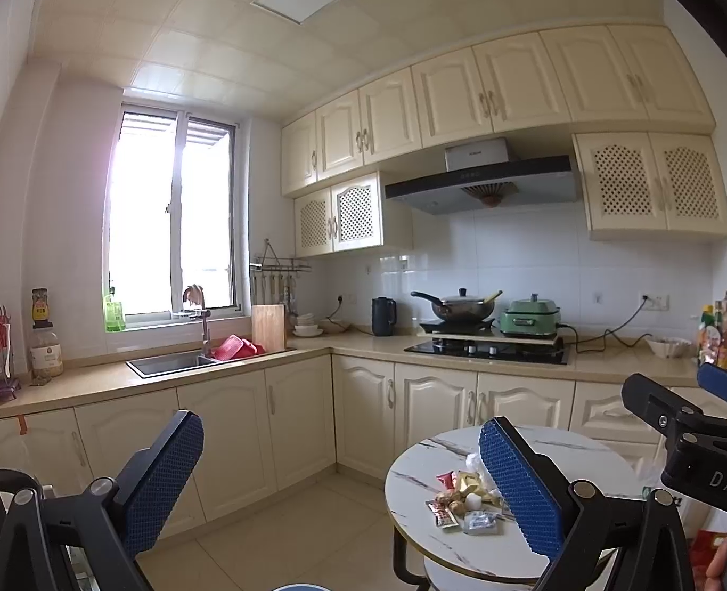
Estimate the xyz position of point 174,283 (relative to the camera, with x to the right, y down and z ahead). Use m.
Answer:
(-1.157, -0.094, 1.888)

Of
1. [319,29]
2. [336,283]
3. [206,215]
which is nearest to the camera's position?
[319,29]

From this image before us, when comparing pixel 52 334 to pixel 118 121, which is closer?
pixel 52 334

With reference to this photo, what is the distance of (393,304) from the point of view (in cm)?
217.7

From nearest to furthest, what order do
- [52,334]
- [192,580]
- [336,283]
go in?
[192,580]
[52,334]
[336,283]

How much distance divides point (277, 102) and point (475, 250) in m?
1.727

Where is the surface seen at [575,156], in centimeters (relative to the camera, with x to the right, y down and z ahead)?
(104.4, -69.7, 135.1)

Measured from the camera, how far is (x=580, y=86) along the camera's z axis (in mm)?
1033

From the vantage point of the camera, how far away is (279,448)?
5.284 ft

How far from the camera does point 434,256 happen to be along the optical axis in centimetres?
207.4

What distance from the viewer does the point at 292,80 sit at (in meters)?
1.934

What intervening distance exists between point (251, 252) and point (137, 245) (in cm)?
78.4

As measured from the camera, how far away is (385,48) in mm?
1637

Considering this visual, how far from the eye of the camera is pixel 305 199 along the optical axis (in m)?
2.410

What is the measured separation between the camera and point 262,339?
6.174 feet

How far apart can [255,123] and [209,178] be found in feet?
1.849

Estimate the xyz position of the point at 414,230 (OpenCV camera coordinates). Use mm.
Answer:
(330, -419, 2171)

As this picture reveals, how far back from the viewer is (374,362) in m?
1.635

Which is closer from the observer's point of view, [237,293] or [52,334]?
[52,334]

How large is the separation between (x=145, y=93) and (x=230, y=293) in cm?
159.3

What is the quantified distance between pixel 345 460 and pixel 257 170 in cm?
203.7

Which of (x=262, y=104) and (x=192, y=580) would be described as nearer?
(x=192, y=580)

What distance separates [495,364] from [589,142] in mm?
1053
